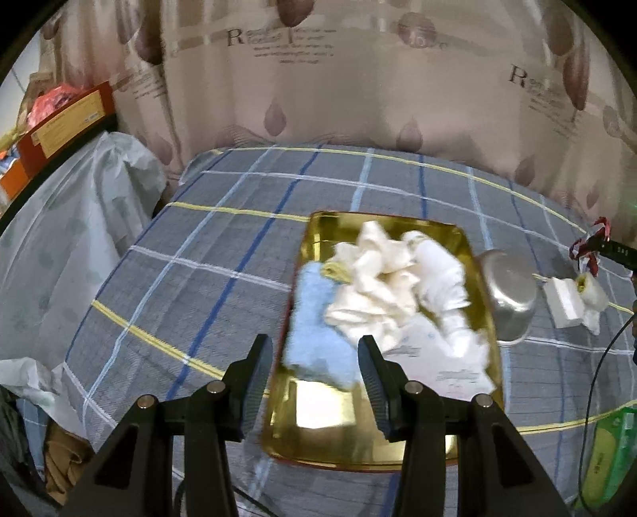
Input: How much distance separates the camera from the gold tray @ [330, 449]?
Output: The scene depth at the gold tray @ [330, 449] is 15.6cm.
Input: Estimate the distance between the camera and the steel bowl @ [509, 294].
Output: The steel bowl @ [509, 294] lies at roughly 19.2cm from the camera.
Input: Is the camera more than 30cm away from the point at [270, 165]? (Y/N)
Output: Y.
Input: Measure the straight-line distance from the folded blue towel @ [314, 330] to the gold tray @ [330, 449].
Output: A string stretched from the folded blue towel @ [314, 330] to the gold tray @ [330, 449] would measure 9.9cm.
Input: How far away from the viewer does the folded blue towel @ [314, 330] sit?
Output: From the lens, the folded blue towel @ [314, 330] is about 18.2cm away.
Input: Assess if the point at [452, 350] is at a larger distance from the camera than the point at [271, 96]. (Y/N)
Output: N.
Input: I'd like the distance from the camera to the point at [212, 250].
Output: The point at [212, 250] lies at roughly 29.5cm from the camera.
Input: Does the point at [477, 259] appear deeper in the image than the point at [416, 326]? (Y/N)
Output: Y.
